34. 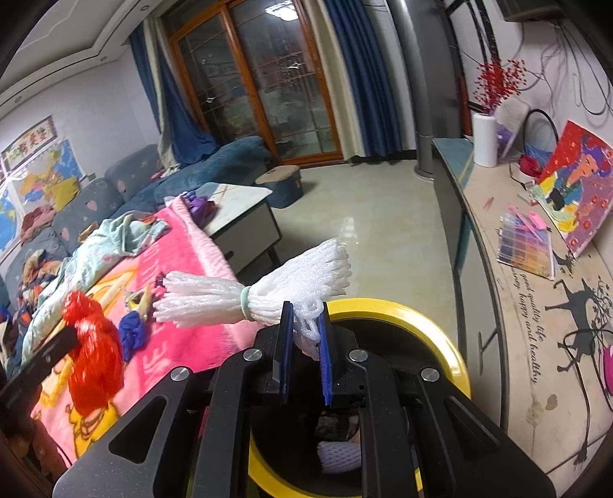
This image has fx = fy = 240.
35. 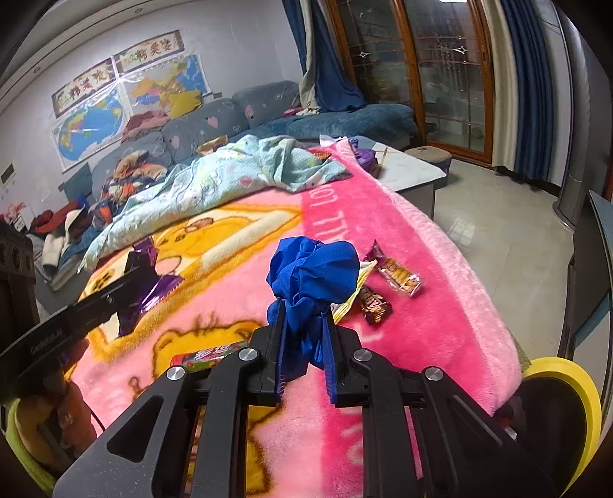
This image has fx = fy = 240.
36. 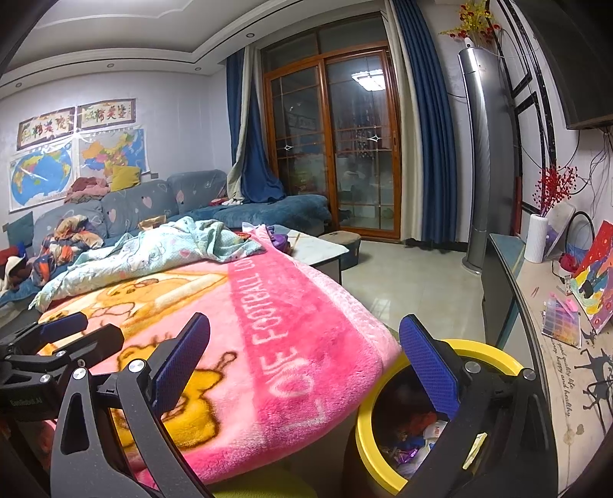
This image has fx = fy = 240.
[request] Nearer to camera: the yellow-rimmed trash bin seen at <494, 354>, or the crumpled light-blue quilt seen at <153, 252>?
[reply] yellow-rimmed trash bin
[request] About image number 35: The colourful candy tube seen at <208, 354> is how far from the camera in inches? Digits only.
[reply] 7.8
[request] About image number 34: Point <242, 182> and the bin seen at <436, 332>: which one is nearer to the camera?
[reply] bin seen at <436, 332>
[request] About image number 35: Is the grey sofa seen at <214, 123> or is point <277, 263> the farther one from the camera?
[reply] grey sofa seen at <214, 123>
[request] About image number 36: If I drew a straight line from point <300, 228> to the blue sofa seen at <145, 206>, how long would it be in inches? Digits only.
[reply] 71.5
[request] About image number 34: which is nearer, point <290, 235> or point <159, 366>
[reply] point <159, 366>
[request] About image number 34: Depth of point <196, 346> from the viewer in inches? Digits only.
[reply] 9.8
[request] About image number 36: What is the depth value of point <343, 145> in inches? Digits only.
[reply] 97.2
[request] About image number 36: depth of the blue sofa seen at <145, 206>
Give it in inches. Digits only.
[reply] 87.4
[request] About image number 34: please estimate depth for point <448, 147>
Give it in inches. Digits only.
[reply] 33.2
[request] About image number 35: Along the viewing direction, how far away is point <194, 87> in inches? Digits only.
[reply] 83.7
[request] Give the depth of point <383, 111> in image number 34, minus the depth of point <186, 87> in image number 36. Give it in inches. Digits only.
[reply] -40.7
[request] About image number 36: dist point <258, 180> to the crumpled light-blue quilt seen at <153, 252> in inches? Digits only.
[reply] 89.6
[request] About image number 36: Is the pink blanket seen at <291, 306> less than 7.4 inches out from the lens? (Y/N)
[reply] N
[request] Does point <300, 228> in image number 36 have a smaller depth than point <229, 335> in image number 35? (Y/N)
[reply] N
